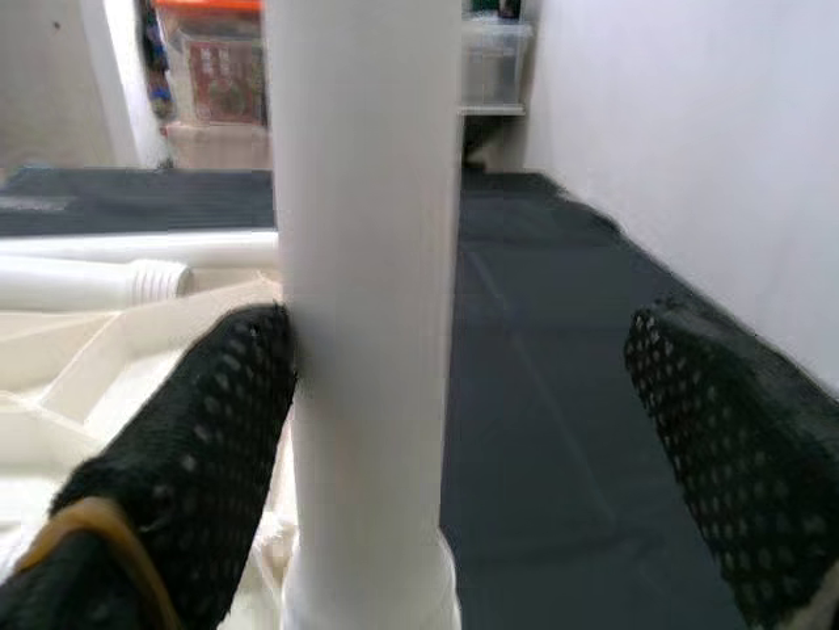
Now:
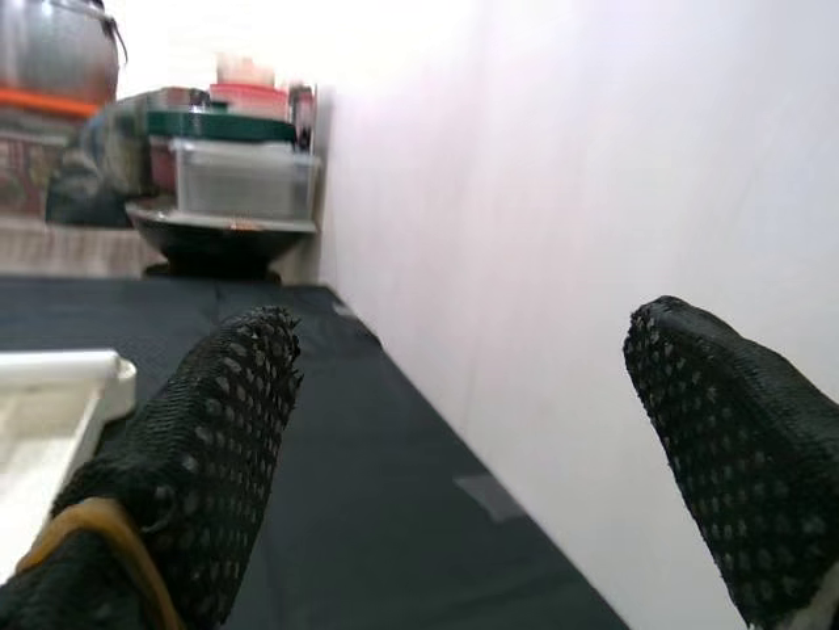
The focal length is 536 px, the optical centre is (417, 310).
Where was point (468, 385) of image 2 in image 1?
[764, 271]
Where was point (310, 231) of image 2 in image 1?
[515, 113]
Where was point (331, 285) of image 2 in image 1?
[543, 170]
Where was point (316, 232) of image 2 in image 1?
[523, 114]
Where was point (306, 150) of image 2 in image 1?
[514, 19]
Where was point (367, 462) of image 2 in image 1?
hidden
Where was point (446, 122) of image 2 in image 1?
out of view
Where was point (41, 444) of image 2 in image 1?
hidden
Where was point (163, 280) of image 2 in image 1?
hidden
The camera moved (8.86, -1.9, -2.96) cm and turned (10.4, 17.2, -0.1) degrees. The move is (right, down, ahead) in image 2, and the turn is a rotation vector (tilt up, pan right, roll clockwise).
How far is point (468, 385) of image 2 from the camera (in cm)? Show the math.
Match in image 1: (764, 271)
Lens distortion: small
Without the rotation = (764, 271) rotated by (-10.4, -17.2, 0.1) degrees = (568, 368)
Shift in x = 568 - 468 = 100 px
Pixels from centre = 568 - 417 = 151 px
Depth = (focal length * move right - pixels from centre * move ahead) / shift = (536 * 8.86 - 151 * (-2.96)) / 100 = (4748.96 - (-446.96)) / 100 = 5195.92 / 100 = 52.0 cm
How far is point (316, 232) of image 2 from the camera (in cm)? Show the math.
Match in image 1: (523, 114)
Lens distortion: small
Without the rotation = (523, 114) rotated by (-10.4, -17.2, 0.1) degrees = (359, 221)
Shift in x = 359 - 316 = 43 px
Pixels from centre = 359 - 417 = -58 px
Depth = (focal length * move right - pixels from centre * move ahead) / shift = (536 * 8.86 - (-58) * (-2.96)) / 43 = (4748.96 - 171.68) / 43 = 4577.28 / 43 = 106.4 cm
